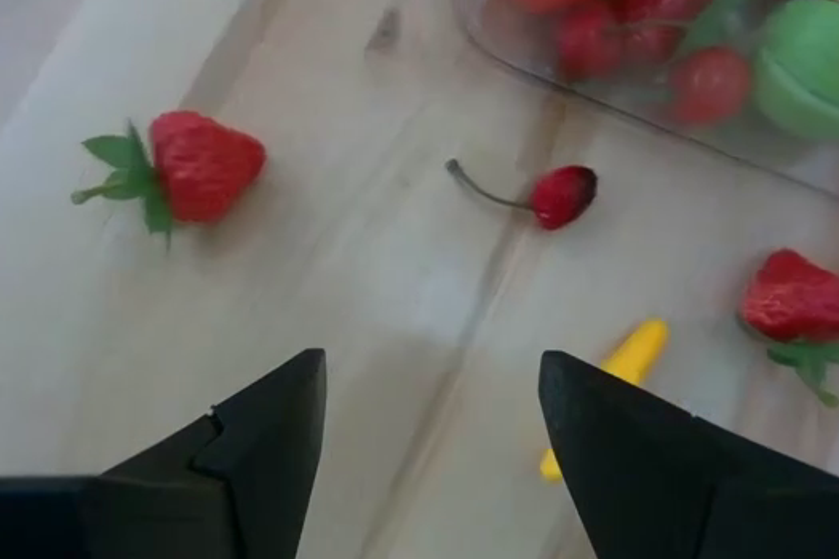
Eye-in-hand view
Would the hand remain short of the yellow stick located at (630, 363) following a 4 cm forward move along its axis? Return a boolean.

true

What is the Euclidean distance from the gripper fingertips to the strawberry located at (804, 310)? Use a full sentence.

The separation between the fingertips and the strawberry located at (804, 310) measures 13.8 cm.

What lateral offset separates the yellow stick located at (630, 363) from the gripper's fingertips? Use a full sentence.

The horizontal offset in the image from the tool tip to the yellow stick located at (630, 363) is 7.1 cm to the right.

